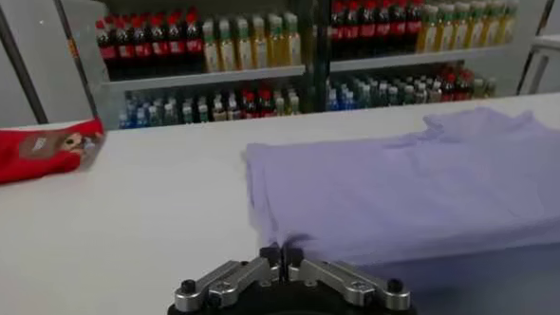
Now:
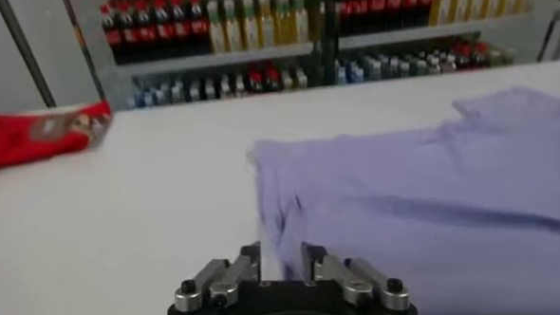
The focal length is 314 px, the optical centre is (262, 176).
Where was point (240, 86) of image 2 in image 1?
[233, 105]
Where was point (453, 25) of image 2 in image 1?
[438, 53]
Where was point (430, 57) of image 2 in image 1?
[417, 82]
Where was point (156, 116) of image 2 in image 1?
[150, 134]
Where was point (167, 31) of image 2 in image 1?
[162, 49]
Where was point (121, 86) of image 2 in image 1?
[114, 101]
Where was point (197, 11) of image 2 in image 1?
[193, 31]
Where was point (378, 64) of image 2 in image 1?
[367, 87]
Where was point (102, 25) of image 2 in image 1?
[96, 40]
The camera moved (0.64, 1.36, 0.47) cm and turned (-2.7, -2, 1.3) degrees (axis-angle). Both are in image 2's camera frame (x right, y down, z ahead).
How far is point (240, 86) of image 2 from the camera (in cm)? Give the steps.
Match in image 1: (233, 105)
Lens distortion: small
With the camera's turn undone = (233, 105) rotated by (2.7, 2, -1.3) degrees = (242, 90)
Shift in y = 90 − 86 = 4 px, too small to triangulate
Depth by eye ≈ 142.8 cm
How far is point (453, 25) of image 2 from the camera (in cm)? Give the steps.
Match in image 1: (438, 53)
Lens distortion: small
With the camera's turn undone = (438, 53) rotated by (2.7, 2, -1.3) degrees = (453, 29)
Shift in y = 29 − 25 = 4 px, too small to triangulate
Depth by eye ≈ 135.4 cm
